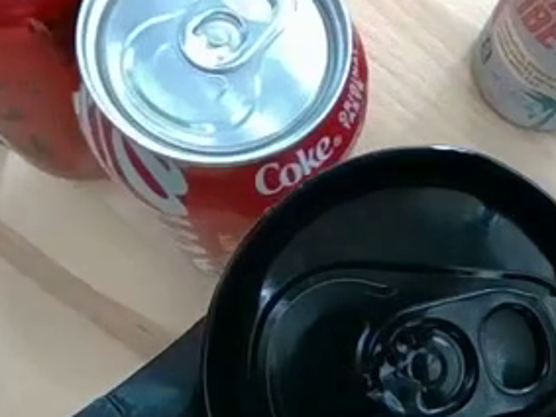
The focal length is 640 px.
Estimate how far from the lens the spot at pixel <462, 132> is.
26.1 cm
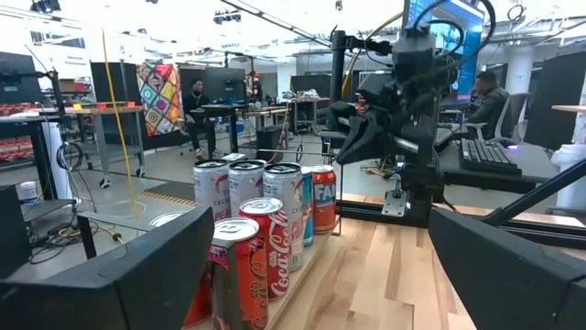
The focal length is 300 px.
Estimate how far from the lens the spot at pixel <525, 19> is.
455.2 cm
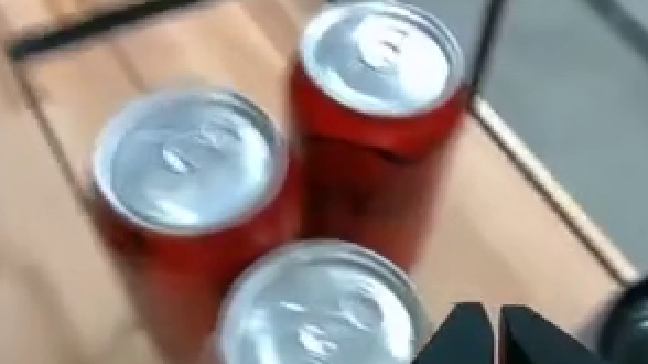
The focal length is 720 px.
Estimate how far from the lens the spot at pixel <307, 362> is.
18.5 cm
